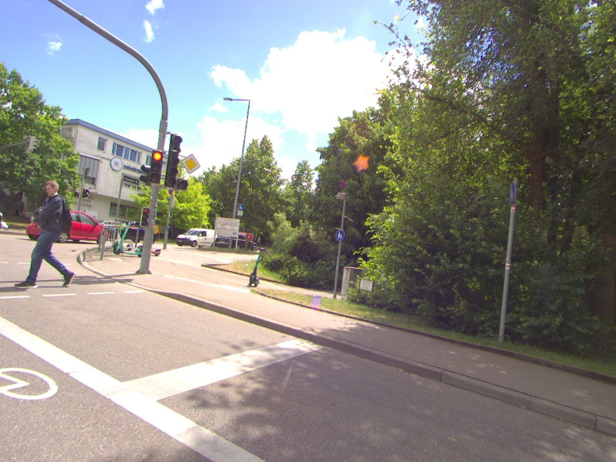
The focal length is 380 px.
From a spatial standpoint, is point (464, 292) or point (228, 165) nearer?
point (464, 292)

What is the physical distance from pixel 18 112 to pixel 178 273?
1152 inches

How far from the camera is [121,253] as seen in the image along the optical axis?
13402mm

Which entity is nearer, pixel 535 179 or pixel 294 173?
pixel 535 179

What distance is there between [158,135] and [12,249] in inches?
272

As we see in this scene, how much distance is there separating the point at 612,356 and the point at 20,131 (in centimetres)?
3738

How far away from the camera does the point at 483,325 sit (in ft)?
27.4

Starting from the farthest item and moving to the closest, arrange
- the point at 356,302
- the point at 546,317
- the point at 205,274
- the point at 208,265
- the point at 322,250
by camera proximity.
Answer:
the point at 322,250
the point at 208,265
the point at 205,274
the point at 356,302
the point at 546,317

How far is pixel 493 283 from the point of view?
8.01 metres

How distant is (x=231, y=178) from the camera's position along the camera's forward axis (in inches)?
1058

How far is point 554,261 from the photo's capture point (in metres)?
7.65

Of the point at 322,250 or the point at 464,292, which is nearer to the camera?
the point at 464,292

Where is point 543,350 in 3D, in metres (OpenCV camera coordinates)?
(4.65, 2.26, 7.25)

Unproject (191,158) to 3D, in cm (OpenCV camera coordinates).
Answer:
(-324, -194, 1079)

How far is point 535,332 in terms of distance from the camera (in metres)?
7.33

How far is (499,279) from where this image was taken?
24.9 feet

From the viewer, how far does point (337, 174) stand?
962 inches

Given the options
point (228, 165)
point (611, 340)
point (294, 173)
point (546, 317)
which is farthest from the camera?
point (294, 173)

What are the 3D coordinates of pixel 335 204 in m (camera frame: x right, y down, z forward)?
(1.78, -1.60, 23.86)

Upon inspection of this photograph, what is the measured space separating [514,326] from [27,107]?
3574cm

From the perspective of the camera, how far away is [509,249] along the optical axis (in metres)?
7.75

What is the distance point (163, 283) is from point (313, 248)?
12368mm

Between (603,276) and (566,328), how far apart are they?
5.82 ft
